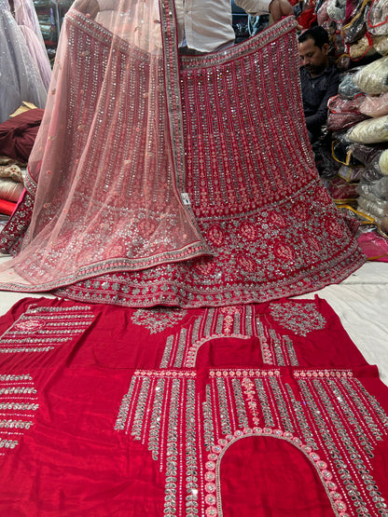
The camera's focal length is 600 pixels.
**Question:** how far is it the plastic wrapped fabric bundle seen at (344, 113) to the man in dark shirt seen at (316, 78)
Report lengths in metres. Leave out the unit.
**Answer:** 0.54

